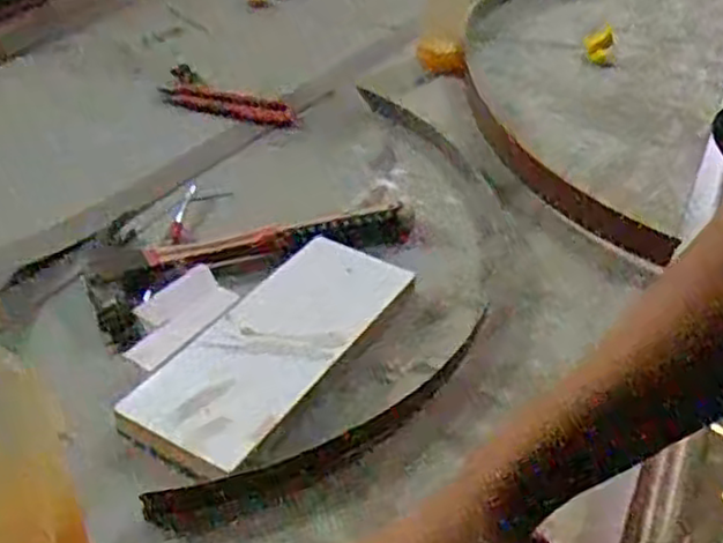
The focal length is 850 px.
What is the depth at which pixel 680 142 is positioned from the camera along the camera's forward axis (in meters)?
0.91

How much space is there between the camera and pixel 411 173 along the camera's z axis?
31.84 inches

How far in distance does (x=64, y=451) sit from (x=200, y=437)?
0.265 feet

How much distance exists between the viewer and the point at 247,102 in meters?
0.88

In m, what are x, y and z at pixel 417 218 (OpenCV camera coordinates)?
(0.049, -0.046, 0.740)

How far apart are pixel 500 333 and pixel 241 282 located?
0.20m

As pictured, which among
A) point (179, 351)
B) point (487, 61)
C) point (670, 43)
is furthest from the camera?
point (670, 43)

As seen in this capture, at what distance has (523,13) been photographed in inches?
45.43

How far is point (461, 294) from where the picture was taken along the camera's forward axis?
663 millimetres

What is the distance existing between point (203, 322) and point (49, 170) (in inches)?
18.36

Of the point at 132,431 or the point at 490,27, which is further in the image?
the point at 490,27

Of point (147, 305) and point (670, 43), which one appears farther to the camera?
point (670, 43)

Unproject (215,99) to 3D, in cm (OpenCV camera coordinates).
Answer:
(-15.2, -17.9, 88.4)

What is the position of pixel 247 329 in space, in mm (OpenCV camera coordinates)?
(-80, 41, 605)

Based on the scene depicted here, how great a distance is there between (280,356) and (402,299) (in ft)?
0.36

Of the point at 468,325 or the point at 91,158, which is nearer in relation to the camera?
the point at 468,325

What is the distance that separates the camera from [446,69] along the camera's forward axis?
993 millimetres

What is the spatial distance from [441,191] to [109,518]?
1.384 feet

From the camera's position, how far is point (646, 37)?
1.14 m

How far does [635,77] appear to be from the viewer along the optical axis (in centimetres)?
107.8

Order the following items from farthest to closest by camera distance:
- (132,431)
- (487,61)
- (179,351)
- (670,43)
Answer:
(670,43) → (487,61) → (179,351) → (132,431)

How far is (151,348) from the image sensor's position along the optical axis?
589 mm

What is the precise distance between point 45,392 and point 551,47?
77.5 centimetres
